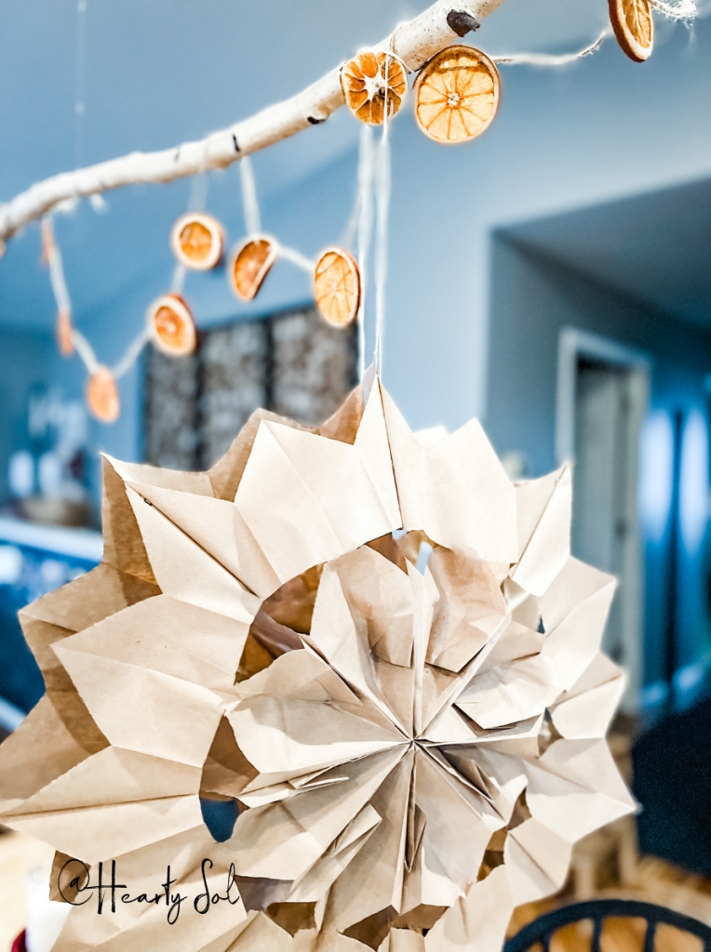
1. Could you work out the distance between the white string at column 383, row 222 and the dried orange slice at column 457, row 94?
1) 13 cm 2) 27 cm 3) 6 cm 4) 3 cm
1
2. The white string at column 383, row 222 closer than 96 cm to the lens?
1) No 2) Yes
2
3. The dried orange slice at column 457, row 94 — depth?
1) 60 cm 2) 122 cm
1
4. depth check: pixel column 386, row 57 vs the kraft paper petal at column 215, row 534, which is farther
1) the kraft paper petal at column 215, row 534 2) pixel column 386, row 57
2
